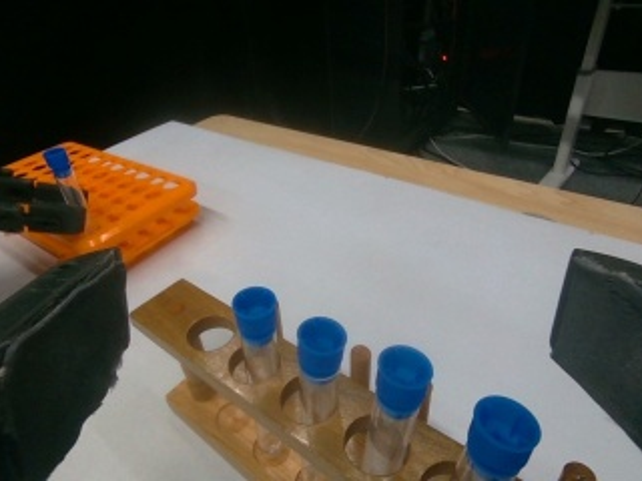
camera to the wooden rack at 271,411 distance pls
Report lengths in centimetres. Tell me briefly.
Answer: Approximately 16.5 cm.
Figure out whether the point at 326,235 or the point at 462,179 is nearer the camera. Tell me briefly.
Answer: The point at 326,235, I think.
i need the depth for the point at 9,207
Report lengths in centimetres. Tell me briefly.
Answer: I'd say 29.9 cm.
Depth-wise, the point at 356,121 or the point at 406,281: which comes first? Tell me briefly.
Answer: The point at 406,281, I think.
